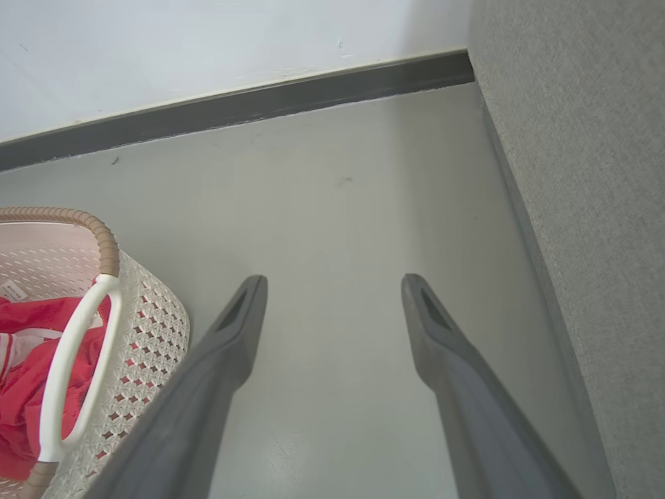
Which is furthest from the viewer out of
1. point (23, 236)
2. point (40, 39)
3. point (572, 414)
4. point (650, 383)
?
point (40, 39)

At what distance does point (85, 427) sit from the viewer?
0.660 feet

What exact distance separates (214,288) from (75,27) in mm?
331

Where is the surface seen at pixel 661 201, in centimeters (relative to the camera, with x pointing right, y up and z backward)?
(12.4, 1.9, -12.1)

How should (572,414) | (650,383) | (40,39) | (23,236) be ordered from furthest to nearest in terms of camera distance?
1. (40,39)
2. (23,236)
3. (572,414)
4. (650,383)

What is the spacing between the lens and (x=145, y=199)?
475 mm

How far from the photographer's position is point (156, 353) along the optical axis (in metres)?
0.279

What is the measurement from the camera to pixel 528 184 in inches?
8.97

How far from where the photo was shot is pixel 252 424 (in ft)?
1.033

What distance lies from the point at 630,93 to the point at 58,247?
42.0 cm

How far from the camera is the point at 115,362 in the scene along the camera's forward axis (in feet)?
0.755

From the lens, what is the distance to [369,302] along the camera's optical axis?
1.129ft

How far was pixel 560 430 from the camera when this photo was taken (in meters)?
0.257

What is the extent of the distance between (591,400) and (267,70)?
466 millimetres

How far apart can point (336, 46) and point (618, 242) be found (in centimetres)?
38.1

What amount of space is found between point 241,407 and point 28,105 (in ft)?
1.663

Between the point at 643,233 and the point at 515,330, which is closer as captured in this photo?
the point at 643,233

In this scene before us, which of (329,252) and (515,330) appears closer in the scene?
(515,330)

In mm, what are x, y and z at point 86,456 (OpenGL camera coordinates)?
(-154, -129, -203)

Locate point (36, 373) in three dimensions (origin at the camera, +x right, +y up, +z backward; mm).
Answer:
(-256, -106, -286)

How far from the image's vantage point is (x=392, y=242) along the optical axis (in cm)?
36.9

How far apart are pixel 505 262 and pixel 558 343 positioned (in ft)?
0.291

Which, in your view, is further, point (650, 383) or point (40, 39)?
point (40, 39)
